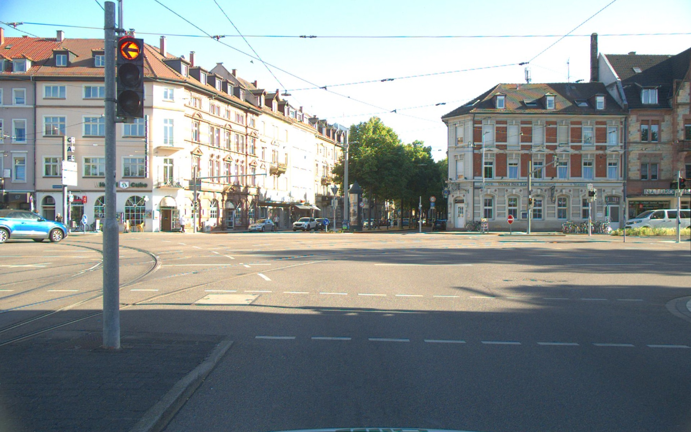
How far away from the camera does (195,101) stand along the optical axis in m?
61.5

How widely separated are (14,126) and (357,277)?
2182 inches

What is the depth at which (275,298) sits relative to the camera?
9.83 metres

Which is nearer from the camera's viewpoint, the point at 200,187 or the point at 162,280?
the point at 162,280

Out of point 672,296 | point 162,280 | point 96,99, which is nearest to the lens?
point 672,296

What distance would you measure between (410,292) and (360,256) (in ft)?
27.7

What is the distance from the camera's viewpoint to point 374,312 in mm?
8837

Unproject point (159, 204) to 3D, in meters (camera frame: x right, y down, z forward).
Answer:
(-18.85, -0.72, 57.32)

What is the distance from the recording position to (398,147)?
227 feet

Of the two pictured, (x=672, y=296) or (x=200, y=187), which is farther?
(x=200, y=187)

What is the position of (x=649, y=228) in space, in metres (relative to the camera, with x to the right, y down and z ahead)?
(20.50, 1.01, 39.91)

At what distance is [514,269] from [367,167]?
166ft

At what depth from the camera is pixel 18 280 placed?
40.9ft

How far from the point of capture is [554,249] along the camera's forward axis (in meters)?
23.6

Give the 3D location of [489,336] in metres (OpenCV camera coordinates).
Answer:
(1.76, 1.50, 7.35)

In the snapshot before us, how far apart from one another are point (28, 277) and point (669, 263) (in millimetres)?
17687

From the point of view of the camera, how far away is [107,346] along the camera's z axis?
6.14 metres

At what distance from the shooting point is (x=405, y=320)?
828 centimetres

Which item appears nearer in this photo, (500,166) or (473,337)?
(473,337)

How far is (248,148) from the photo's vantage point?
73.5 meters

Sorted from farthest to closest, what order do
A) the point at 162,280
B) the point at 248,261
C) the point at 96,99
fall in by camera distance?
the point at 96,99, the point at 248,261, the point at 162,280

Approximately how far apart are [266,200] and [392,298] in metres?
69.4

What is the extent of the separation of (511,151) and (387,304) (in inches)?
2008
